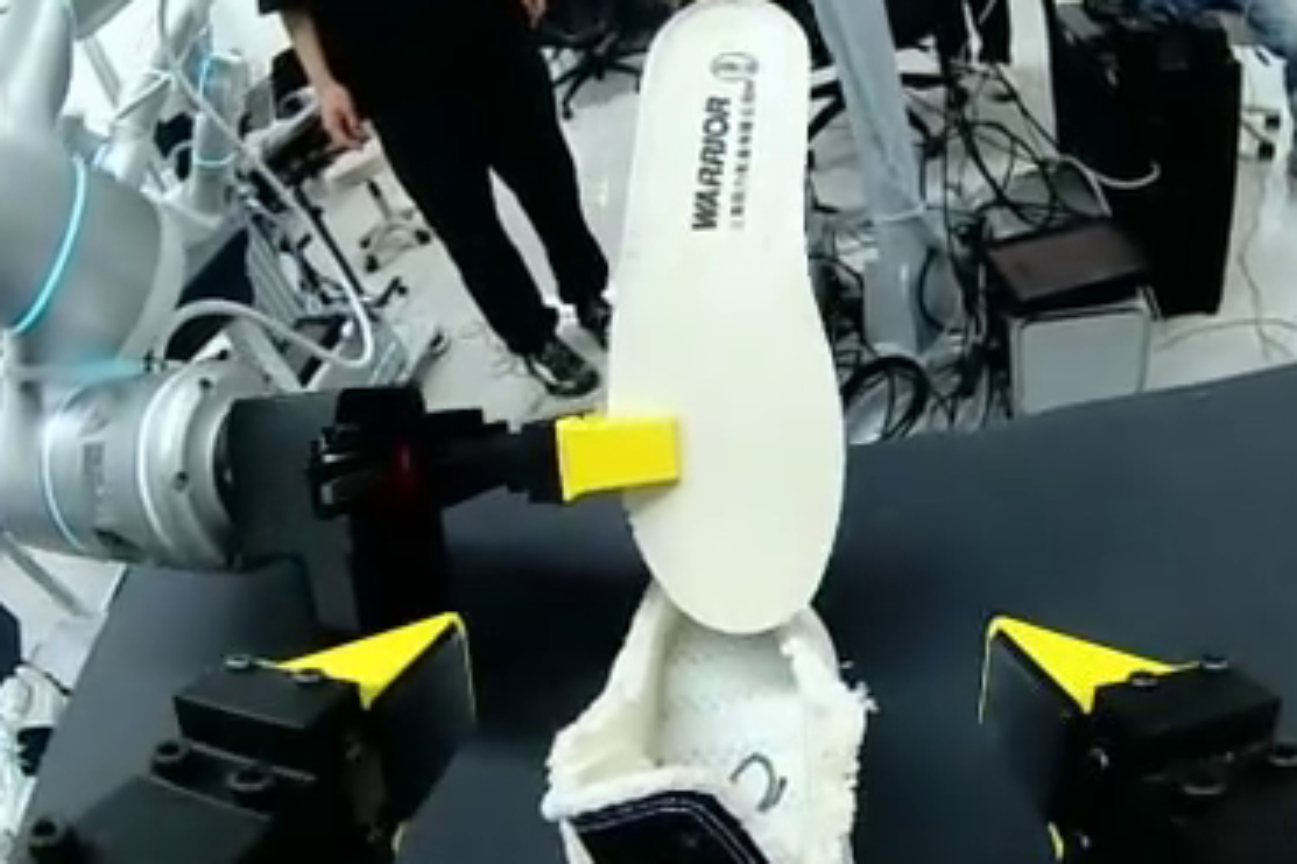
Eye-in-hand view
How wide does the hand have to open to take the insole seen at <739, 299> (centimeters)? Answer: approximately 7.0 centimeters
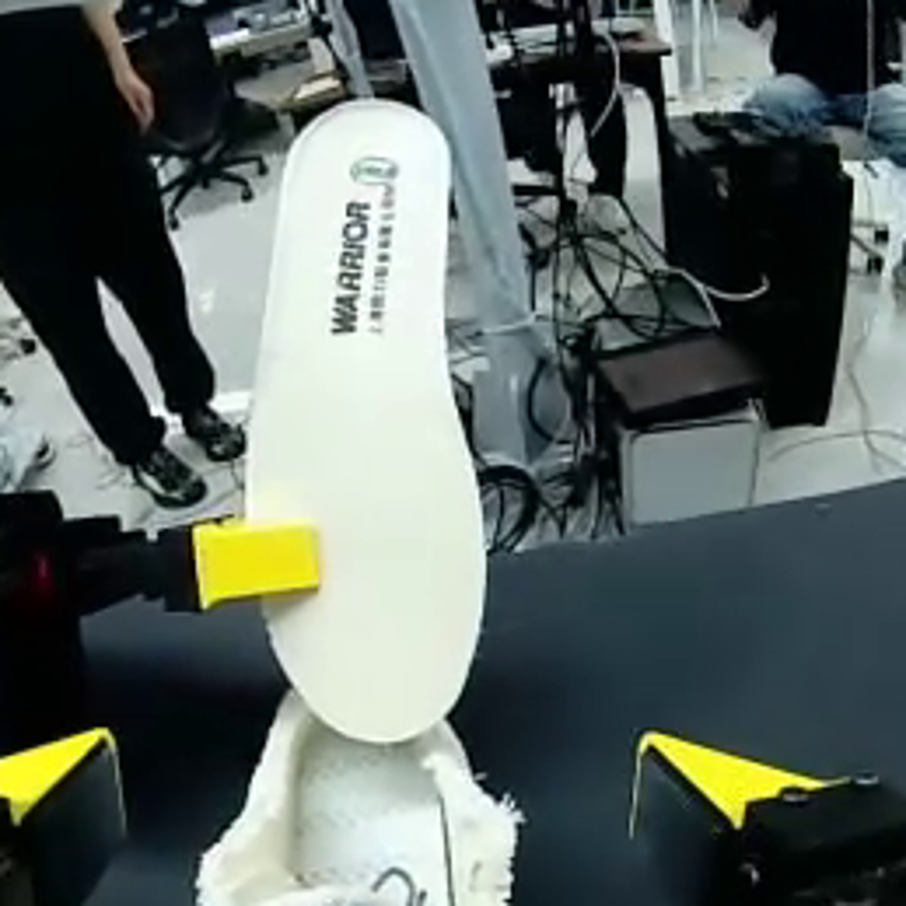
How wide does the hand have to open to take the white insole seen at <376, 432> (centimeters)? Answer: approximately 7.0 centimeters
